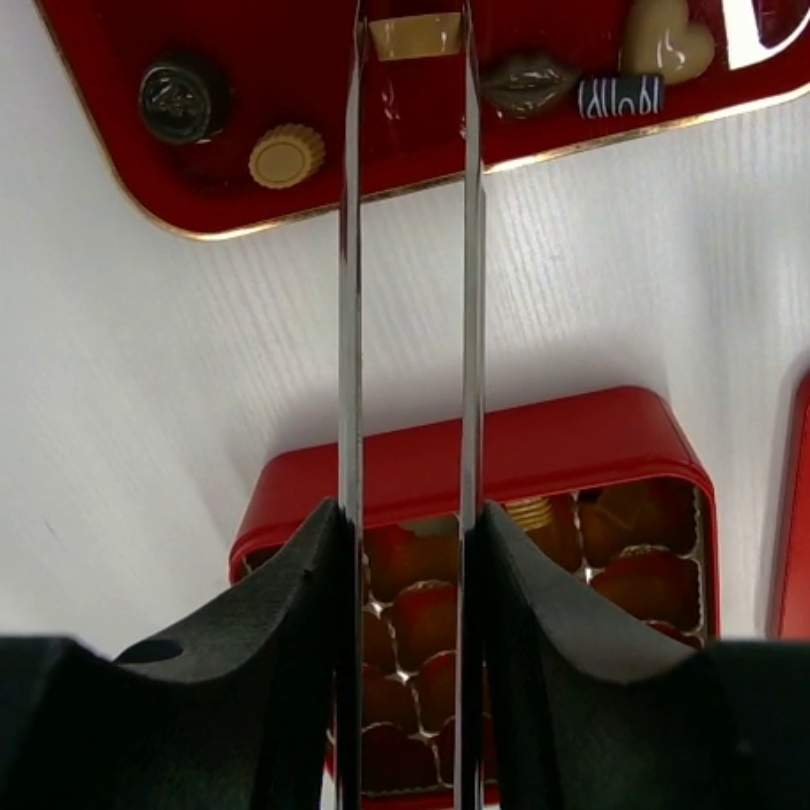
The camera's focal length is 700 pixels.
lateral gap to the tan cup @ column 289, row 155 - 1.5 inches left
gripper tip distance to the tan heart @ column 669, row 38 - 6.5 inches
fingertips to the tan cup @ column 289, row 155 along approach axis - 5.0 inches
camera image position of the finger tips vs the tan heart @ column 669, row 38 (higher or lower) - lower
